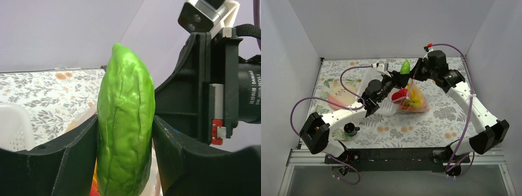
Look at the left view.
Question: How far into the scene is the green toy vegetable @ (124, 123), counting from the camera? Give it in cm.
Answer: 10.9 centimetres

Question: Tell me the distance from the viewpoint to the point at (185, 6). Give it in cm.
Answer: 17.7 centimetres

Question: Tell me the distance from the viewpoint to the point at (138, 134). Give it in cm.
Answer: 11.0 centimetres

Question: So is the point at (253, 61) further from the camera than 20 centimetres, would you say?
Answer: No

